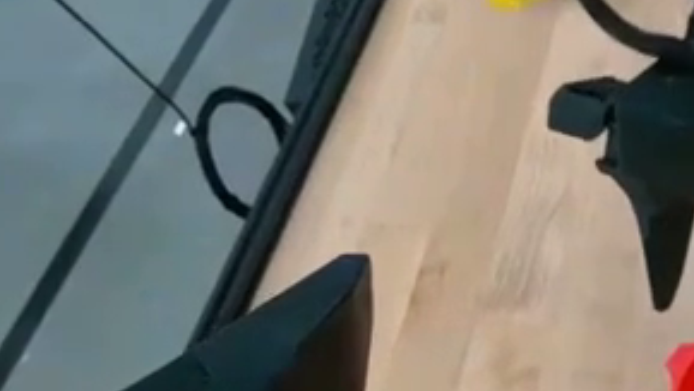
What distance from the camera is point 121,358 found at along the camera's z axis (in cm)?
179.2

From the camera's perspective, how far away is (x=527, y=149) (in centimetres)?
53.7

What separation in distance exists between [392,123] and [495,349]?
0.208 m

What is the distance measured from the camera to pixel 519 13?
61.5 cm

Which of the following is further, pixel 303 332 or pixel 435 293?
pixel 435 293

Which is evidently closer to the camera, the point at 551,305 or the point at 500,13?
the point at 551,305

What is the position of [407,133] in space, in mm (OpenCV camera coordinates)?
(47, -47, 590)

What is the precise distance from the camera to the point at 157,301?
1842mm

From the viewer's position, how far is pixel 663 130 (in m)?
0.261

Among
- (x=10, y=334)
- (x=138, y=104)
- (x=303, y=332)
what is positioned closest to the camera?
(x=303, y=332)

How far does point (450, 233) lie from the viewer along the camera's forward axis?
52.4 centimetres

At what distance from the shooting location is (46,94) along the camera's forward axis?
247.5 centimetres

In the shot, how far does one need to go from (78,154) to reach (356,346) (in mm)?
2277

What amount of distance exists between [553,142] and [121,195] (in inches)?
67.56

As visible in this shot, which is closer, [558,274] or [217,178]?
[558,274]

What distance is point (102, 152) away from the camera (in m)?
2.223

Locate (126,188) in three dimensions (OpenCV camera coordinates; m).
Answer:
(-0.543, -0.022, 2.102)

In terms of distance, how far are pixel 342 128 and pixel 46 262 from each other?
162.0 centimetres

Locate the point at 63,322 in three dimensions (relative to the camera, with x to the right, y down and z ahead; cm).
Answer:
(-62.7, 28.6, 192.5)

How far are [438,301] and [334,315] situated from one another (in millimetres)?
422

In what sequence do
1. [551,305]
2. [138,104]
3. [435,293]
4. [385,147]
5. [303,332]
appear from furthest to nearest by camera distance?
[138,104], [385,147], [435,293], [551,305], [303,332]

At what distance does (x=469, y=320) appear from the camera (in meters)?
0.482

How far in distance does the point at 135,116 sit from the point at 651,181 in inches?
82.56
